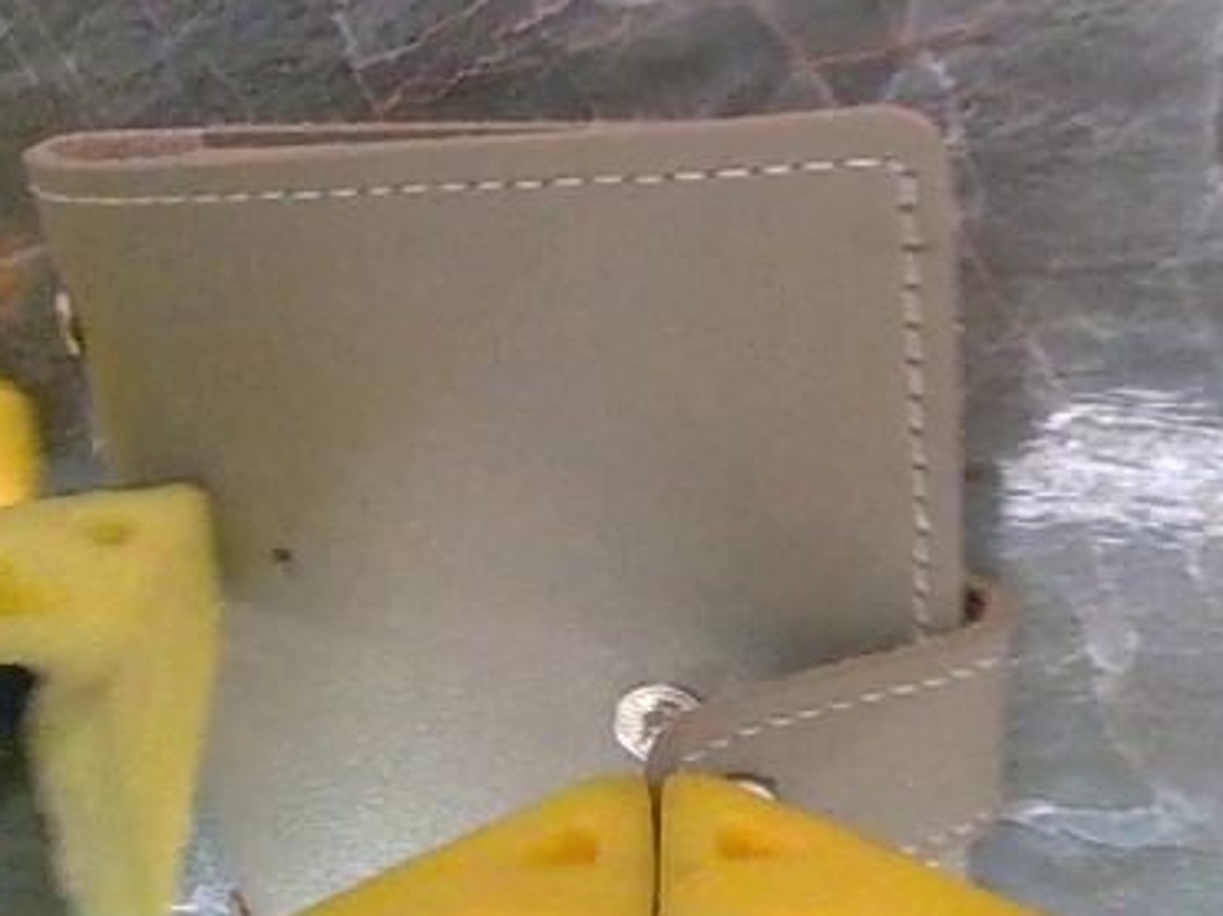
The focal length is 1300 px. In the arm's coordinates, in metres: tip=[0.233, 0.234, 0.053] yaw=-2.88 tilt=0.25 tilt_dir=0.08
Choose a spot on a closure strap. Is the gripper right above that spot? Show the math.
Closure strap: at (864, 712)
Spot straight below the gripper: (715, 691)
Offset right in the image ≈ 0.013 m
Offset up in the image ≈ 0.003 m
Image right, in the arm's axes = (cos(yaw), sin(yaw)) = (cos(-2.88), sin(-2.88)) = (-0.966, -0.259)
Image up, in the arm's axes = (-sin(yaw), cos(yaw)) = (0.259, -0.966)
Move = offset right * image right + offset up * image up = 0.013 * (-0.966, -0.259) + 0.003 * (0.259, -0.966) = (-0.012, -0.006) m
Target = tip + move = (0.233, 0.234) + (-0.012, -0.006) = (0.221, 0.228) m
Distance to move = sqrt((-0.012)^2 + (-0.006)^2) = 0.013 m
Lined up (within 0.02 m)? 0.013 < 0.02, so yes
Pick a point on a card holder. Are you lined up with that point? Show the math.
Card holder: at (517, 401)
Spot straight below the gripper: (715, 691)
Offset right in the image ≈ -0.016 m
Offset up in the image ≈ 0.025 m
Image right, in the arm's axes = (cos(yaw), sin(yaw)) = (cos(-2.88), sin(-2.88)) = (-0.966, -0.259)
Image up, in the arm's axes = (-sin(yaw), cos(yaw)) = (0.259, -0.966)
Move = offset right * image right + offset up * image up = -0.016 * (-0.966, -0.259) + 0.025 * (0.259, -0.966) = (0.022, -0.020) m
Target = tip + move = (0.233, 0.234) + (0.022, -0.020) = (0.255, 0.214) m
Distance to move = sqrt(0.022^2 + (-0.020)^2) = 0.030 m
Lined up (within 0.02 m)? 0.030 >= 0.02, so no
